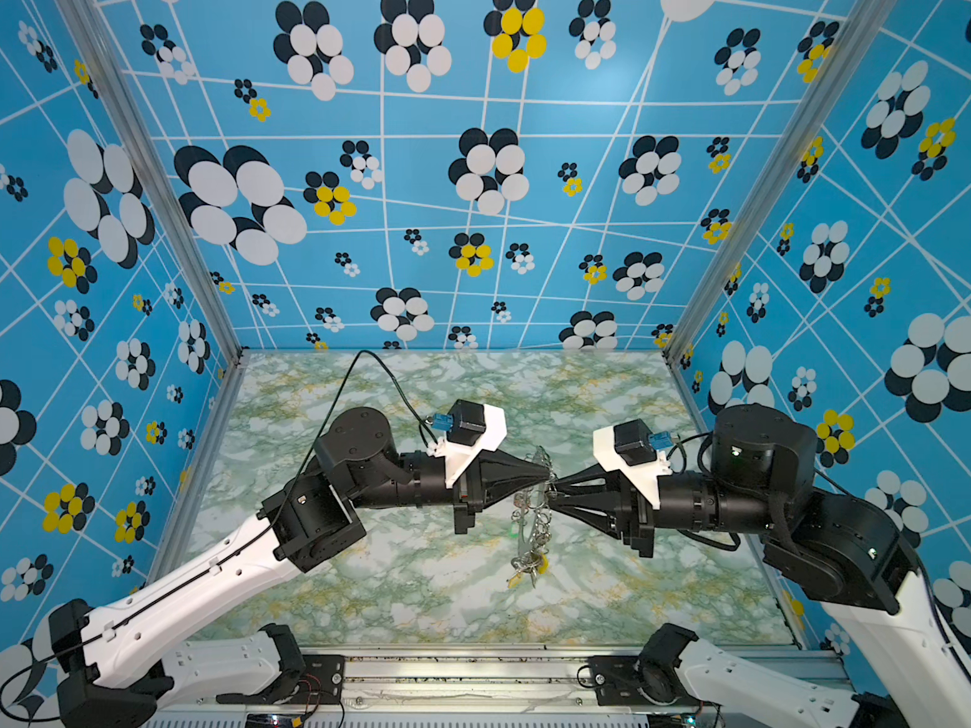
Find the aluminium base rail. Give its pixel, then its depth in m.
(398, 700), 0.733 m
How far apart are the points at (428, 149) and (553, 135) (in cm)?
23.5
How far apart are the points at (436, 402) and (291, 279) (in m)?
0.454
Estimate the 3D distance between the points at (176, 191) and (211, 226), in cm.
8.7
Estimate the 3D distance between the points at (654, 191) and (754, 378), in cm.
44.6
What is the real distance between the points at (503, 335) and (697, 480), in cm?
81.9
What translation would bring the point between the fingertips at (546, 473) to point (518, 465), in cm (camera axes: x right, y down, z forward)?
-3.2, -1.0, -1.2
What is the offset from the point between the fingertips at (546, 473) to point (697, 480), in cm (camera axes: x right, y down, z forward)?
13.6, 0.1, -3.5
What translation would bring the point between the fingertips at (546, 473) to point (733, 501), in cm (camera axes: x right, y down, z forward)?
15.8, 1.7, -5.4
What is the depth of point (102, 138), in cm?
76.8
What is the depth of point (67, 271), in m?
0.702
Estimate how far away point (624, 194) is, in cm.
93.3
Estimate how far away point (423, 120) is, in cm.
83.5
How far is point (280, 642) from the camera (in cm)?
65.9
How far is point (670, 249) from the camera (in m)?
1.027
